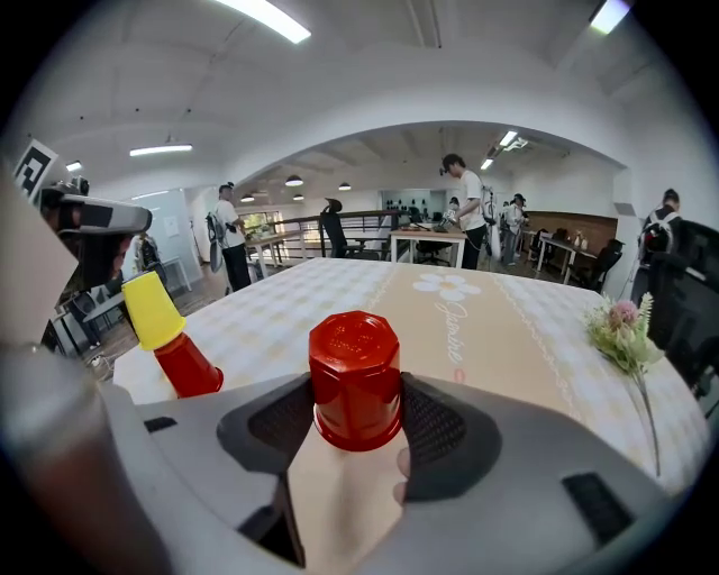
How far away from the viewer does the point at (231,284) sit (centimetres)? 224.1 centimetres
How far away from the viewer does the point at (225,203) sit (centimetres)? 169.6 centimetres
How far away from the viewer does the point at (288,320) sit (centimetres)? 31.0 centimetres
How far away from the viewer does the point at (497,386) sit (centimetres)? 14.9 centimetres
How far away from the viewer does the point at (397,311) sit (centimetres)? 31.7 centimetres
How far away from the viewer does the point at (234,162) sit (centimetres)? 286.8 centimetres
